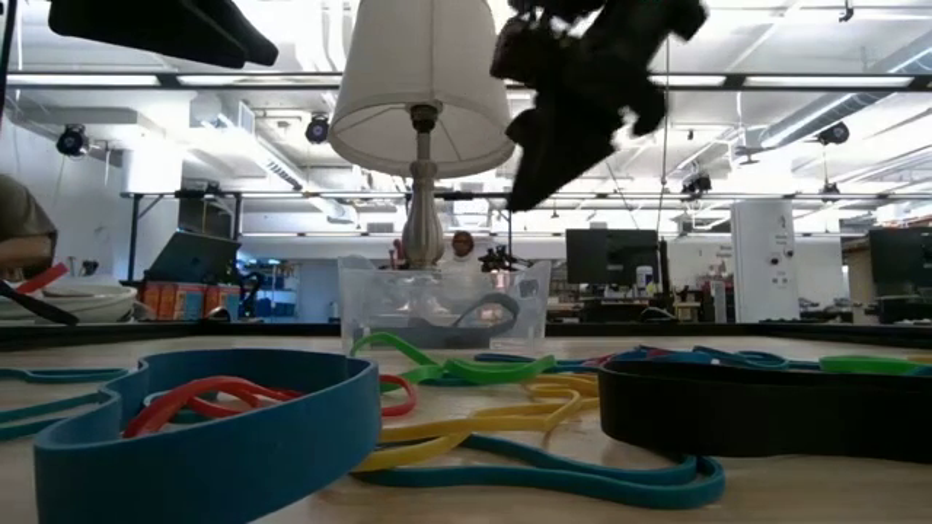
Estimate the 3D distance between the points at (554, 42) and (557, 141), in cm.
6.7
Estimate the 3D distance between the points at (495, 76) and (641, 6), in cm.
11.9
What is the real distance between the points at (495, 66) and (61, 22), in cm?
26.1
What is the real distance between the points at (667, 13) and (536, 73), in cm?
10.8
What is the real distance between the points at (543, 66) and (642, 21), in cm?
8.2
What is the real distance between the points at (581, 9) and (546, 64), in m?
0.08
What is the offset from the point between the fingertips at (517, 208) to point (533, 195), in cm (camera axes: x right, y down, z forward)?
1.0, -0.7, -2.0
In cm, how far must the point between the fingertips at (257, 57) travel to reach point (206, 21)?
3.1
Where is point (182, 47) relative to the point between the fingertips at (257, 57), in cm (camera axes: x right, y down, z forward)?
-2.8, 0.5, -2.3
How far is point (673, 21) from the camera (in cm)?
37.1
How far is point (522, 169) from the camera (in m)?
0.39
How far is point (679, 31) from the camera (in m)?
0.40
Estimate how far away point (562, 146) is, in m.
0.35
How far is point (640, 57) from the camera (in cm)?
35.9
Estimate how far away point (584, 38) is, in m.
0.35
